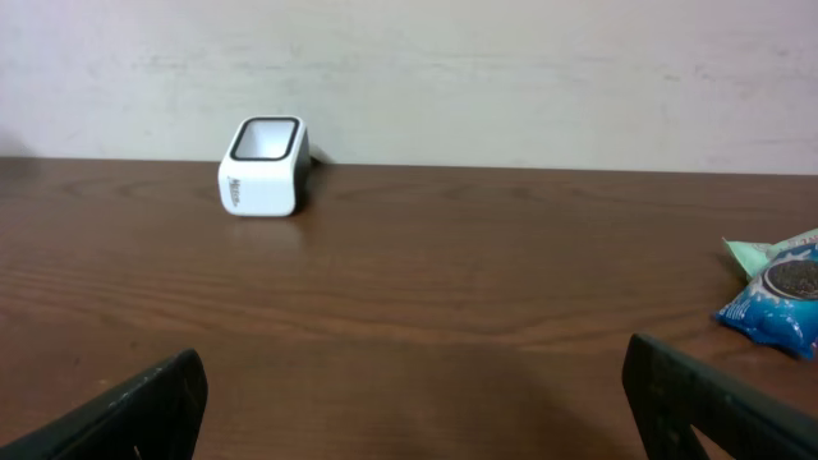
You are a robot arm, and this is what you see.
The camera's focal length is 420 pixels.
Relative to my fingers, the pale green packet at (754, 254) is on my right.
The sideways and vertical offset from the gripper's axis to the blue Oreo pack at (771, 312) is 27.6 centimeters to the right and 11.6 centimeters down.
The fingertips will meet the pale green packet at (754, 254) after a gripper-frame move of 31.6 centimeters to the right, 10.6 centimeters down and 26.0 centimeters forward.
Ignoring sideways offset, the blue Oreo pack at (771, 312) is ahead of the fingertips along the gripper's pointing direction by 18.6 centimeters.
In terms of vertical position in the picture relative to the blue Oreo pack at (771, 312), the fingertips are further down.
